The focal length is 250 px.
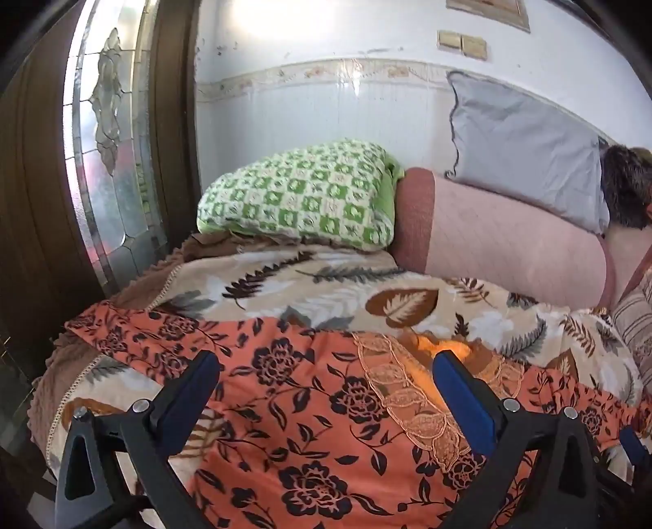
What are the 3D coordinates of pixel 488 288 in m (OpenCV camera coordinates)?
(0.387, 0.021, 0.503)

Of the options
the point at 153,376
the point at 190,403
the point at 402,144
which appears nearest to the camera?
the point at 190,403

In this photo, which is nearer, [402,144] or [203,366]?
[203,366]

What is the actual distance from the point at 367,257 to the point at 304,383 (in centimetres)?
34.1

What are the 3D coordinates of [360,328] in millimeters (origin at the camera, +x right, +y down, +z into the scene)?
(57, 81, 402)

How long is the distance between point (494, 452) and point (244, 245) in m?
0.544

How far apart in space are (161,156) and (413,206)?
0.923 metres

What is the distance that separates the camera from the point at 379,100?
66.4 cm

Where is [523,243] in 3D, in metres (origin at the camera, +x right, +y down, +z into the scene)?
(0.502, -0.092, 0.481)

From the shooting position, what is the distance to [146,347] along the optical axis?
0.294 m

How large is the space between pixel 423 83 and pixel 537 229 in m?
0.571

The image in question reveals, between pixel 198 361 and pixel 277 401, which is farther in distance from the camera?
pixel 277 401

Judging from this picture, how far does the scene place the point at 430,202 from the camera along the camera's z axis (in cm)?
55.9

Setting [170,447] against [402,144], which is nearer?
[170,447]

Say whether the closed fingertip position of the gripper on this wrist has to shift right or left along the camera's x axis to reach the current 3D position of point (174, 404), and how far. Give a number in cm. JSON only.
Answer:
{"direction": "left", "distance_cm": 5.1}

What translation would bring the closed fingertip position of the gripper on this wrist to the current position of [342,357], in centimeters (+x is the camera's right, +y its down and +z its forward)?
(2.3, 7.3, 20.1)

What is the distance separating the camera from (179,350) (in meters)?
0.319

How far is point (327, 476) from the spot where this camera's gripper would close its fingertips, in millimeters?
184

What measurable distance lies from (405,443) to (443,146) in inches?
32.48

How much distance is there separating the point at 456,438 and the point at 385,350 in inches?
6.40

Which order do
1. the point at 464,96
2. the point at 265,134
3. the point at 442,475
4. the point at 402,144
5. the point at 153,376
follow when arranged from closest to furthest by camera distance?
the point at 442,475, the point at 153,376, the point at 464,96, the point at 402,144, the point at 265,134

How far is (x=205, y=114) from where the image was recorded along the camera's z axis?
2.721 feet

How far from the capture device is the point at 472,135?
52.5 centimetres

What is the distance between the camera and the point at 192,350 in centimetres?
32.6

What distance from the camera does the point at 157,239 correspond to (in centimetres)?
84.5

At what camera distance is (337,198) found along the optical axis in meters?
0.519

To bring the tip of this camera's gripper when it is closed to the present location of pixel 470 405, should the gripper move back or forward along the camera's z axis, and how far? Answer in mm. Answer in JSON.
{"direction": "back", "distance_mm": 60}
